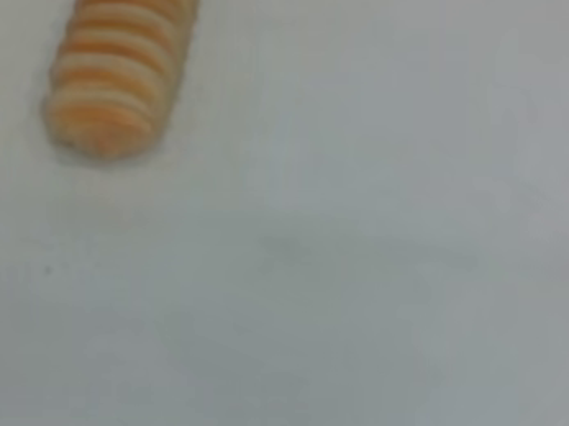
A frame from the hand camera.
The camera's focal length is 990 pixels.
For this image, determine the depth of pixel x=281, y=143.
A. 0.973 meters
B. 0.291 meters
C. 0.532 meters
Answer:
C
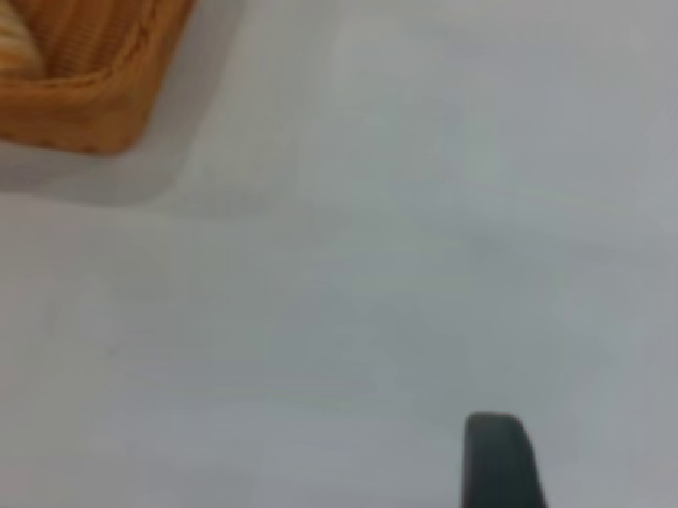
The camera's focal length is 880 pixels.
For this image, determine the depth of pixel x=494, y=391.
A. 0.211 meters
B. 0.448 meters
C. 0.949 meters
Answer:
B
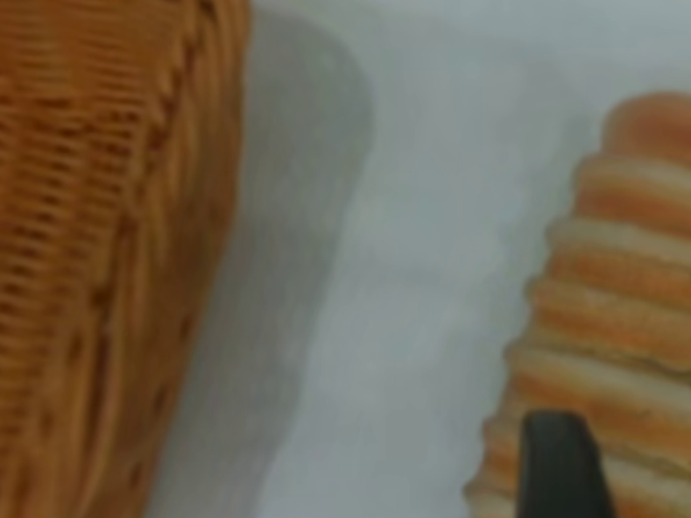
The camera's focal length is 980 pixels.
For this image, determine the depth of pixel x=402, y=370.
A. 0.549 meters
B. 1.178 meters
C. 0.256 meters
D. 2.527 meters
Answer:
C
